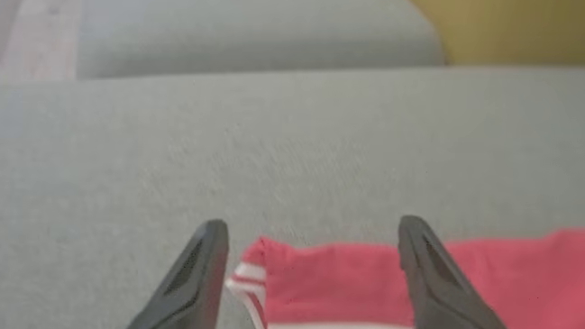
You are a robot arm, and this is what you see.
Estimate the distance from the camera to pixel (255, 78). In inches, please. 18.2 inches
What's the distance from my viewpoint to pixel (513, 202) in inches? 13.1 inches
what is distance of pixel (388, 198) to the camera
In inches, please. 12.7 inches
Of the two, pixel (574, 153) and pixel (62, 75), which is closest to the camera? pixel (574, 153)
i need the depth for pixel (550, 77)
In inches, please. 21.6 inches
How far apart, point to point, are pixel (255, 78) and pixel (513, 202) in inches? 10.7 inches
